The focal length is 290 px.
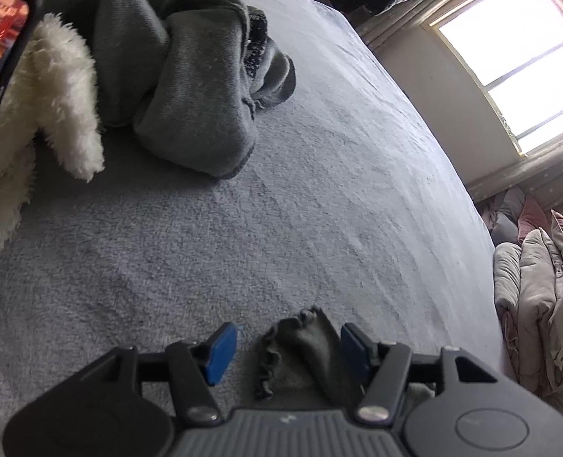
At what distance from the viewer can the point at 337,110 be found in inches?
18.81

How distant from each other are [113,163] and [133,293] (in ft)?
0.29

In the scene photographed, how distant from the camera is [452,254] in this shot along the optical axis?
23.26 inches

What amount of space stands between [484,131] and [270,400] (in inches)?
98.91

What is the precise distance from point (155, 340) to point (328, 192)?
0.24 metres

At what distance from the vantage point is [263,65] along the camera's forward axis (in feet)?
0.93

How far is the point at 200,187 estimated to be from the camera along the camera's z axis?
20.9 centimetres

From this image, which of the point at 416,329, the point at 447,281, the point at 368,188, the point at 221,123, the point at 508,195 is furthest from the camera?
the point at 508,195

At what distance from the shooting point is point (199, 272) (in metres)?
0.18

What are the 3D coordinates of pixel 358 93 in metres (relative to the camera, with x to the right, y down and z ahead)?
(0.185, -0.335, 0.645)

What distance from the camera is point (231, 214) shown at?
0.715 feet

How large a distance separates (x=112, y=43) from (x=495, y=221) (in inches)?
86.25

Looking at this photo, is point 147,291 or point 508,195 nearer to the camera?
point 147,291

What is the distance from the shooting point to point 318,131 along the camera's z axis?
1.255ft

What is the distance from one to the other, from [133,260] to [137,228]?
0.82 inches

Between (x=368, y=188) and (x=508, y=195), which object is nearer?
(x=368, y=188)

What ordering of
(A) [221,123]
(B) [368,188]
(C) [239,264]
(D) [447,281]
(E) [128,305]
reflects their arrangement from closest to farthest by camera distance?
(E) [128,305]
(A) [221,123]
(C) [239,264]
(B) [368,188]
(D) [447,281]

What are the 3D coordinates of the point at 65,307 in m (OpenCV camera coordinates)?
(-0.113, 0.038, 0.117)

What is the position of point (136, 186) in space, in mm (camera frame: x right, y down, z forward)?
(-95, -29, 174)

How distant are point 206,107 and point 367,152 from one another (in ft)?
1.23

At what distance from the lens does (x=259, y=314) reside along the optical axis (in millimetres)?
194

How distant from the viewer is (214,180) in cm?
22.2
